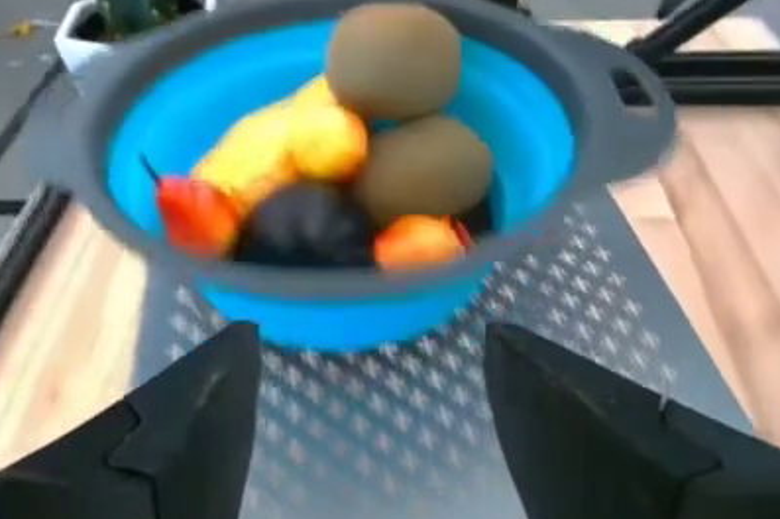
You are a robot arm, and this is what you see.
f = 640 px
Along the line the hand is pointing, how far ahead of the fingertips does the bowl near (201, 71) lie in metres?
0.229 m
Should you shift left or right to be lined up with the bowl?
Left
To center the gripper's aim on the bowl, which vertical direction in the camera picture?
Up
